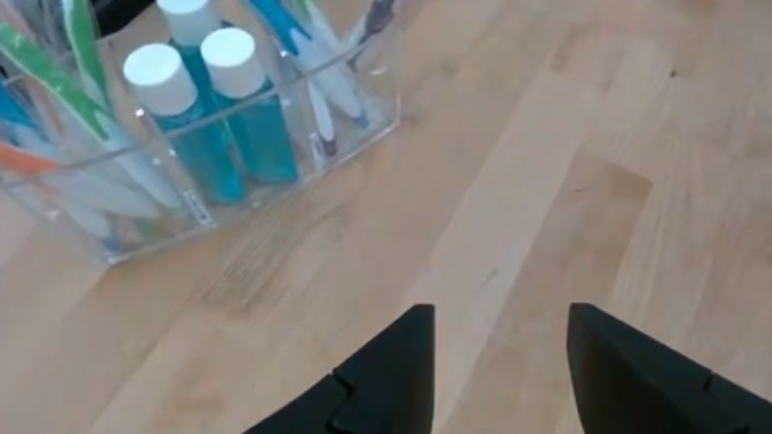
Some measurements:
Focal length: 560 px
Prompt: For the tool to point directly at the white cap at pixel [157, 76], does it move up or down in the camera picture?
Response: Up.

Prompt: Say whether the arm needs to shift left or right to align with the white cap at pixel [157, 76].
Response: Left.

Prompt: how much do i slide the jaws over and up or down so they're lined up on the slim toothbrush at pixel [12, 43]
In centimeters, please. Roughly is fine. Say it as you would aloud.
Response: Left by seventeen centimetres; up by five centimetres.

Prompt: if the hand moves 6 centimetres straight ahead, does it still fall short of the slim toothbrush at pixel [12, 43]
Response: Yep.

